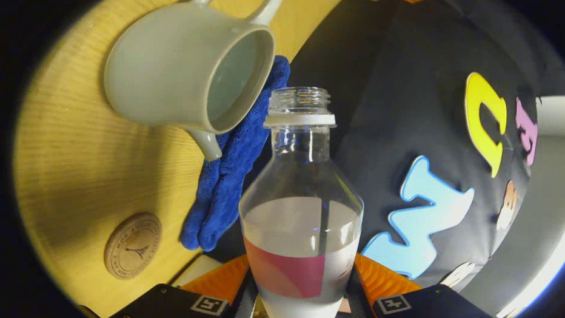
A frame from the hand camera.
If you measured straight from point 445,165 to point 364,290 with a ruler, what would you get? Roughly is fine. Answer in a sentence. My estimate is 408 mm.
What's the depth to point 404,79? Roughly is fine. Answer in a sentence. I'd say 319 mm.
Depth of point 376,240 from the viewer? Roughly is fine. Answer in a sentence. It's 341 mm away.
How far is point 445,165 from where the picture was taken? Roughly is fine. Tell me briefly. Depth: 314 mm.
